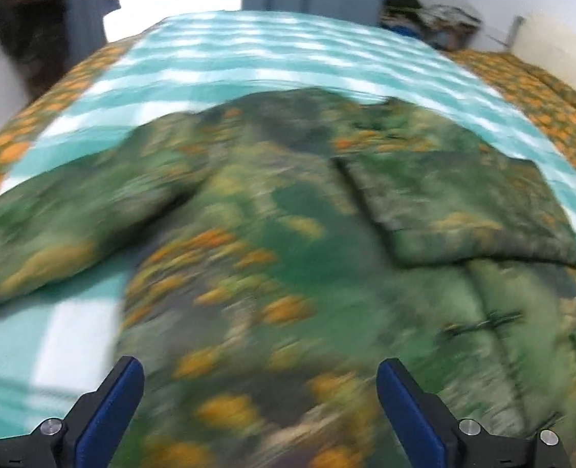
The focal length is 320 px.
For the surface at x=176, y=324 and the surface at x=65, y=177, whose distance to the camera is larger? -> The surface at x=65, y=177 is more distant.
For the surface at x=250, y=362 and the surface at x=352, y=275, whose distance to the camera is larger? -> The surface at x=352, y=275 is more distant.
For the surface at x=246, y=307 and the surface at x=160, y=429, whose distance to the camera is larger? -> The surface at x=246, y=307 is more distant.
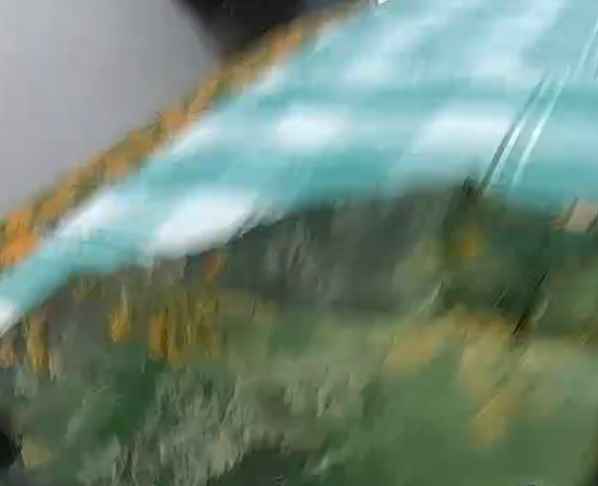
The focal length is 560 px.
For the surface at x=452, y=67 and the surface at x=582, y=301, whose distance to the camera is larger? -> The surface at x=452, y=67 is more distant.
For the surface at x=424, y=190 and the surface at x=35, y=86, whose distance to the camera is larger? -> The surface at x=35, y=86 is more distant.
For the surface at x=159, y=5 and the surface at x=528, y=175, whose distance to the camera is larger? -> The surface at x=159, y=5 is more distant.
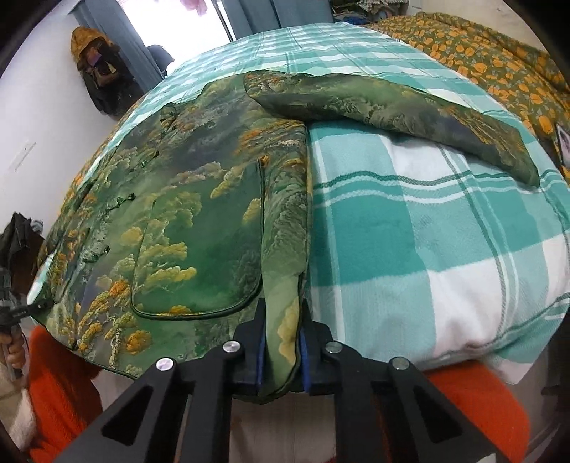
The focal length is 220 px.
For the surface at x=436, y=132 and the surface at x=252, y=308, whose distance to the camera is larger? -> The surface at x=436, y=132 is more distant.
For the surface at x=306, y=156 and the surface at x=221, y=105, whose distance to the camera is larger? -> The surface at x=221, y=105 is more distant.
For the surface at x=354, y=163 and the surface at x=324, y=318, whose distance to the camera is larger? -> The surface at x=354, y=163 is more distant.
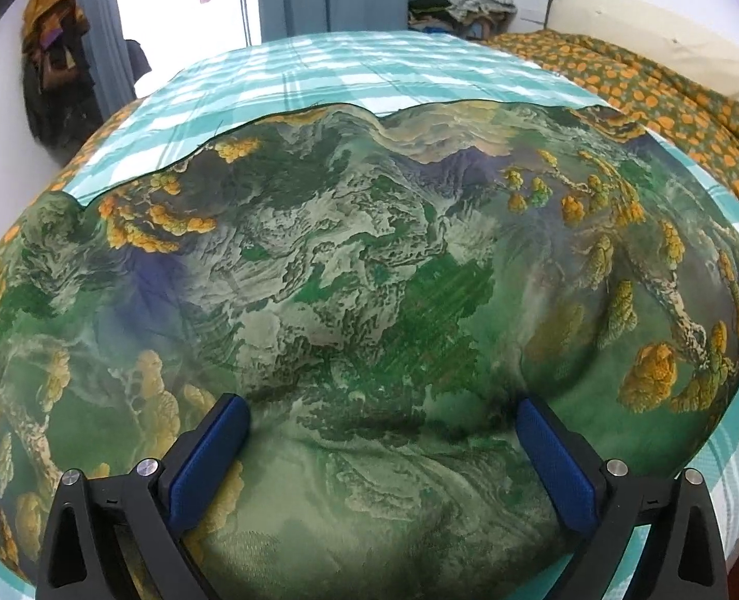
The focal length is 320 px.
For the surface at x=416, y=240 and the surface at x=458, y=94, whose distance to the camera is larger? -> The surface at x=458, y=94 is more distant.
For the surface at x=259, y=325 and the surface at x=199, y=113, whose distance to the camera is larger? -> The surface at x=199, y=113 is more distant.
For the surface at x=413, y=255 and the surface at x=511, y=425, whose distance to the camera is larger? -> The surface at x=413, y=255 is more distant.
